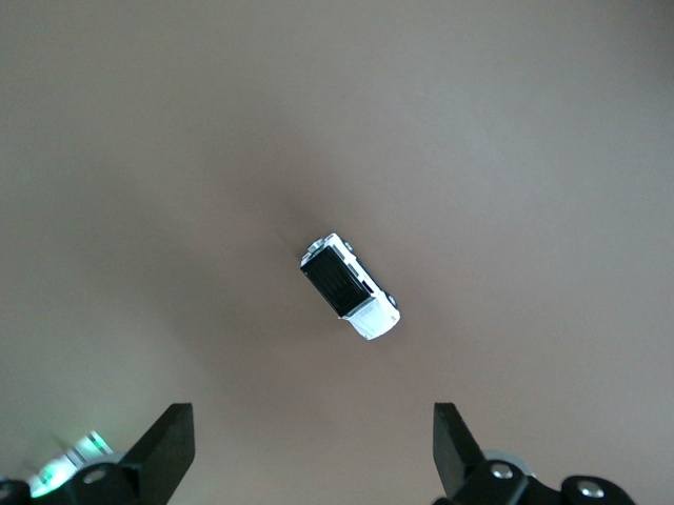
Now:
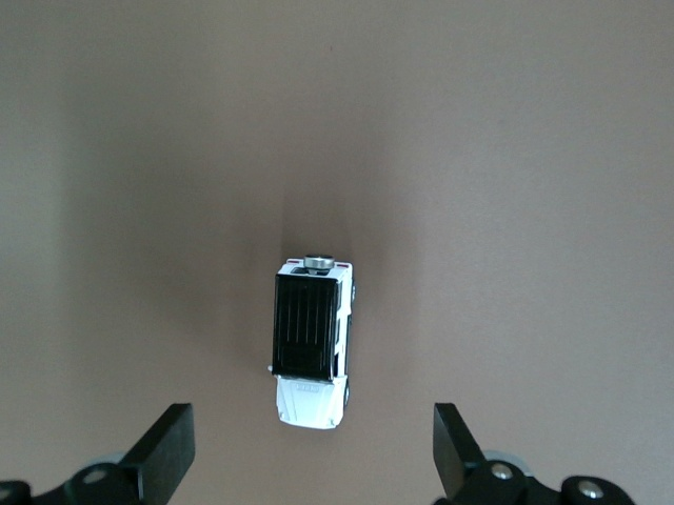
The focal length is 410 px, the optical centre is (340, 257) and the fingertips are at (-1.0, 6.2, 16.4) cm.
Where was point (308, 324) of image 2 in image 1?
[335, 278]
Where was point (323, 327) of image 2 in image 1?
[343, 272]
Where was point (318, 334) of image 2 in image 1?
[343, 278]
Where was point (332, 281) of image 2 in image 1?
[327, 248]
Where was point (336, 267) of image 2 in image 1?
[326, 240]
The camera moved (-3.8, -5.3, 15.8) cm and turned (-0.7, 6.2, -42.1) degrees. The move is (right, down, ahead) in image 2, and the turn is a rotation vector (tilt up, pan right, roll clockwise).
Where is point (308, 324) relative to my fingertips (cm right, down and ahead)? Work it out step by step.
Same point in image 1: (335, 278)
Lens distortion: small
Without the rotation = (335, 278) rotated by (0.7, -6.2, 42.1) degrees = (283, 249)
Parallax in y = 249 - 324 = -75 px
Pixels from centre = 249 - 257 = -8 px
Depth = (focal length × move down - pixels from centre × move ahead) / parallax = (410 × (-5.3) - (-8) × 15.8) / (-75) = (-2173 - (-126.4)) / (-75) = -2046.6 / (-75) = 27.3 cm
Right of the camera = (x - centre x) × depth / focal length = (308 - 340) × 27.3 / 410 = -2.1 cm
Down from the camera = (y - centre y) × depth / focal length = (324 - 257) × 27.3 / 410 = 4.5 cm
Offset = (right, down, depth) - fingertips = (-2.1, 4.5, 27.3) - (-1.0, 6.2, 16.4) = (-1.1, -1.7, 10.9) cm
Between the fingers? no
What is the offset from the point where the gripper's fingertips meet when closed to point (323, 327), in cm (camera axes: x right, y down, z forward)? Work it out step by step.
Same point in image 1: (343, 272)
Lens distortion: small
Without the rotation = (343, 272) rotated by (0.7, -6.2, 42.1) degrees = (293, 250)
Parallax in y = 250 - 327 = -77 px
Pixels from centre = 250 - 257 = -7 px
Depth = (focal length × move down - pixels from centre × move ahead) / parallax = (410 × (-5.3) - (-7) × 15.8) / (-77) = (-2173 - (-110.6)) / (-77) = -2062.4 / (-77) = 26.8 cm
Right of the camera = (x - centre x) × depth / focal length = (323 - 340) × 26.8 / 410 = -1.1 cm
Down from the camera = (y - centre y) × depth / focal length = (327 - 257) × 26.8 / 410 = 4.6 cm
Offset = (right, down, depth) - fingertips = (-1.1, 4.6, 26.8) - (-1.0, 6.2, 16.4) = (-0.1, -1.6, 10.4) cm
Between the fingers? no
